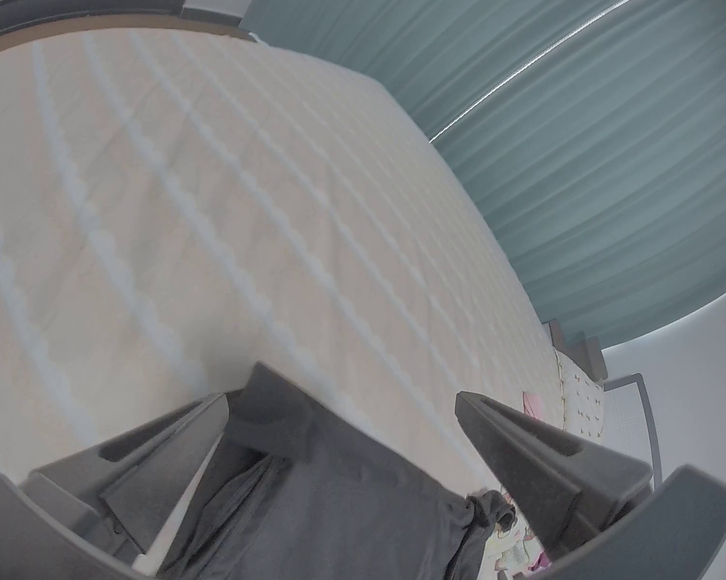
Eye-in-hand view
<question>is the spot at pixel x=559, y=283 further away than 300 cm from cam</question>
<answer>No</answer>
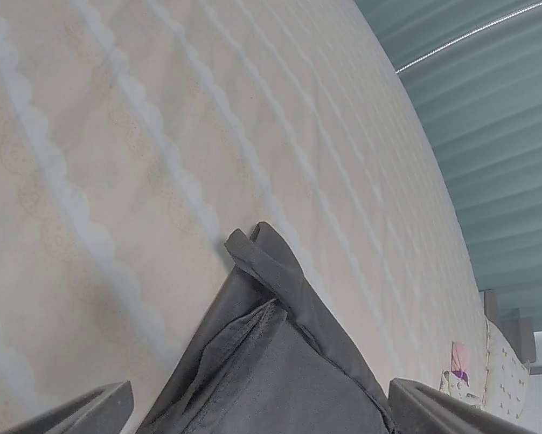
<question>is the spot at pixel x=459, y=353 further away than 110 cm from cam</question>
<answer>No</answer>
